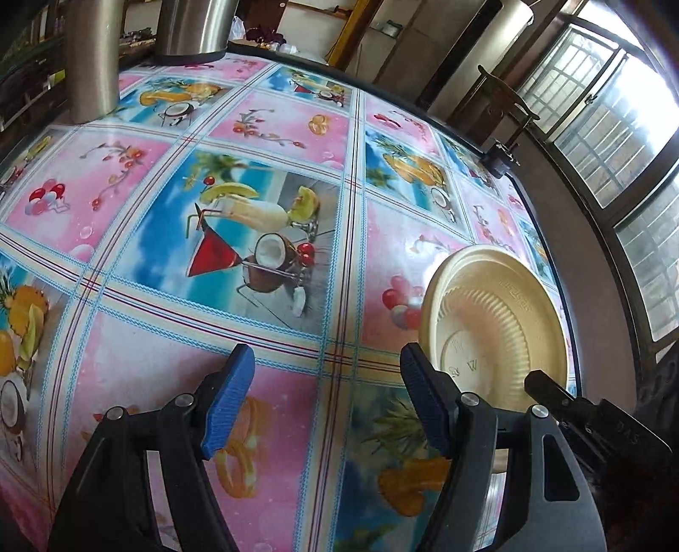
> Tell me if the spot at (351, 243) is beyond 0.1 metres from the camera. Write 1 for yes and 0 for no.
1
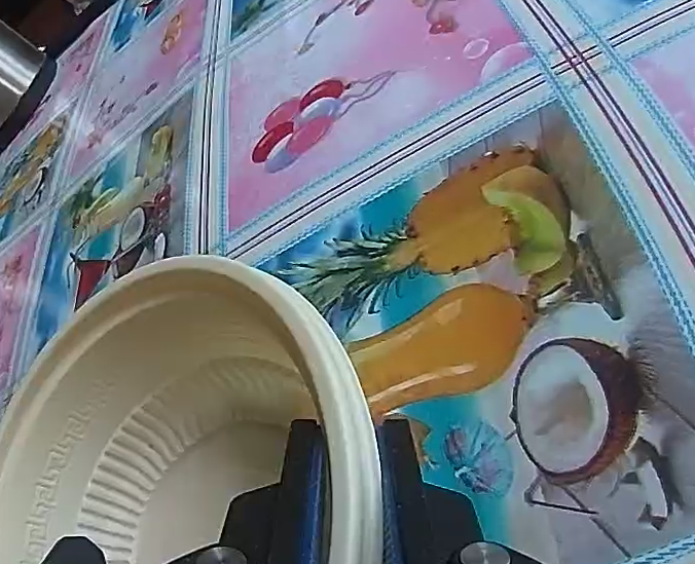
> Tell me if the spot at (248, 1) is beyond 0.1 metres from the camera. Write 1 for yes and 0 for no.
1
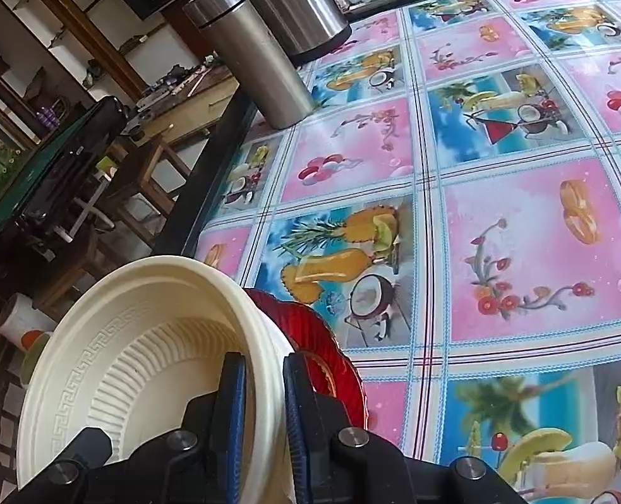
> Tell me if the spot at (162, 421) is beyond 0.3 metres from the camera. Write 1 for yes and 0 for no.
0
